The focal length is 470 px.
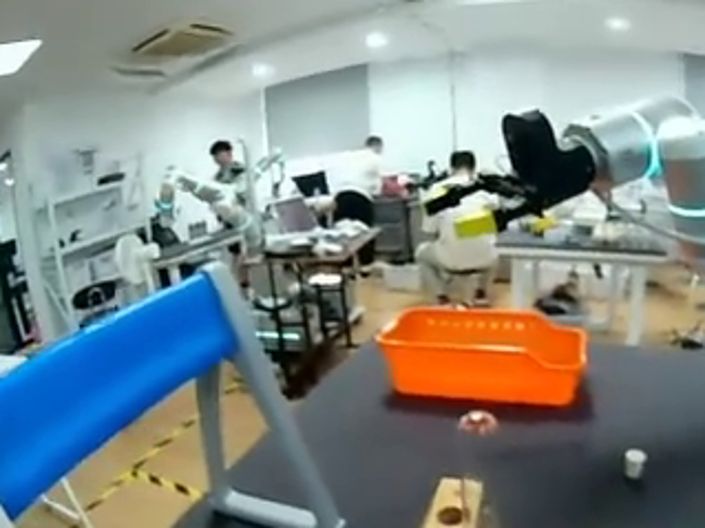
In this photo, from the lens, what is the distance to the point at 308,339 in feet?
8.200

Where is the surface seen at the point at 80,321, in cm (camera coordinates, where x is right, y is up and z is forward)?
(-182.7, -24.9, 274.9)

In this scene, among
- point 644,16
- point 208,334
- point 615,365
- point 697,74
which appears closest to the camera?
point 208,334

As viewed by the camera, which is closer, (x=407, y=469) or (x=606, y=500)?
(x=606, y=500)

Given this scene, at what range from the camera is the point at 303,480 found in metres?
0.393

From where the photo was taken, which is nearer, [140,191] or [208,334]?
[208,334]

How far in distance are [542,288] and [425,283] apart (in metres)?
1.024

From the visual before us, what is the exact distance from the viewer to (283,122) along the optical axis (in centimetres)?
630.1

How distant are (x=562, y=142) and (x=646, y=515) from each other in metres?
0.420

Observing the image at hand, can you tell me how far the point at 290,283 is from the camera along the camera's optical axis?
121.76 inches

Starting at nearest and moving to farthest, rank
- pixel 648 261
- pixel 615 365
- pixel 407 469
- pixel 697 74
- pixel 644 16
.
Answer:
pixel 407 469
pixel 615 365
pixel 648 261
pixel 644 16
pixel 697 74

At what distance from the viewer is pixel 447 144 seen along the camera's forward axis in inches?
214.64

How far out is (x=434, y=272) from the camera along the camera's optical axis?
3.514m

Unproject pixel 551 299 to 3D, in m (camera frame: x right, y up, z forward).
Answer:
(1.147, -0.180, 2.556)

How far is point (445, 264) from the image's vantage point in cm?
317.0

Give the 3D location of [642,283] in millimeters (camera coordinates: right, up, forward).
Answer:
(1156, -32, 1649)

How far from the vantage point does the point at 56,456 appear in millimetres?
221

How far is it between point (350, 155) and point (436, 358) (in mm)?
5594

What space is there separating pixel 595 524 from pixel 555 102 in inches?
205.42

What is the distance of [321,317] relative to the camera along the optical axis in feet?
9.618

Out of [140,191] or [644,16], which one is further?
[140,191]

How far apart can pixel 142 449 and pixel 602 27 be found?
4951mm

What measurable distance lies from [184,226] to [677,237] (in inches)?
192.86
